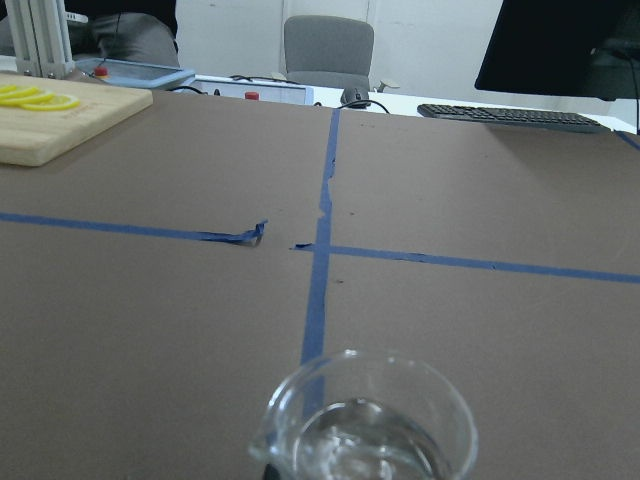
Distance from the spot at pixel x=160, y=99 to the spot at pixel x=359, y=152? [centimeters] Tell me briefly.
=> Close to 29.0 centimetres.
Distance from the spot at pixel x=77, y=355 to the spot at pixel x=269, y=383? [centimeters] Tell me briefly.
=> Close to 8.6 centimetres.
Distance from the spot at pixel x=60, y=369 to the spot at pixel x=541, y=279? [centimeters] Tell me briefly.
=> Close to 27.5 centimetres.
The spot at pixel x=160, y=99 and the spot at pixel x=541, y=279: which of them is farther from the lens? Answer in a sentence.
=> The spot at pixel x=160, y=99, it's more distant.
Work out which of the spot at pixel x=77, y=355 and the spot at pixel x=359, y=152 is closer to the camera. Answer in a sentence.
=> The spot at pixel x=77, y=355 is in front.
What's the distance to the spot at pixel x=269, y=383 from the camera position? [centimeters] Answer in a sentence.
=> It's about 20.1 centimetres away.
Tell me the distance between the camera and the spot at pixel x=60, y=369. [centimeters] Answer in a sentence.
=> That's 19.7 centimetres.
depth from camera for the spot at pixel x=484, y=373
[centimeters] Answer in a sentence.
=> It's roughly 21.9 centimetres from the lens.
